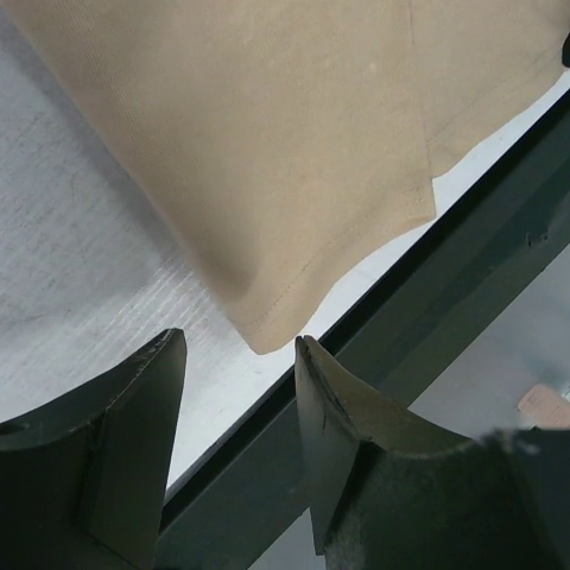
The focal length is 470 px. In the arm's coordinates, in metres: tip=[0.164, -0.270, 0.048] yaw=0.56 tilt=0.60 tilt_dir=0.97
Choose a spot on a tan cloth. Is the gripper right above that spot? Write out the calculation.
Tan cloth: pixel (286, 130)
Where the gripper would land: (189, 284)
Error right in the picture ≈ 0.040 m
Error up in the picture ≈ 0.051 m
Picture right, in the arm's axes = (cos(yaw), sin(yaw)) = (cos(0.56), sin(0.56)) = (0.847, 0.531)
Picture up, in the arm's axes = (-sin(yaw), cos(yaw)) = (-0.531, 0.847)
Move = error right × picture right + error up × picture up = 0.040 × (0.847, 0.531) + 0.051 × (-0.531, 0.847) = (0.007, 0.064) m
Target = tip + move = (0.164, -0.270) + (0.007, 0.064) = (0.171, -0.206) m
Length of the move = √(0.007² + 0.064²) = 0.064 m
Lined up (within 0.02 m)? 0.064 ≥ 0.02, so no
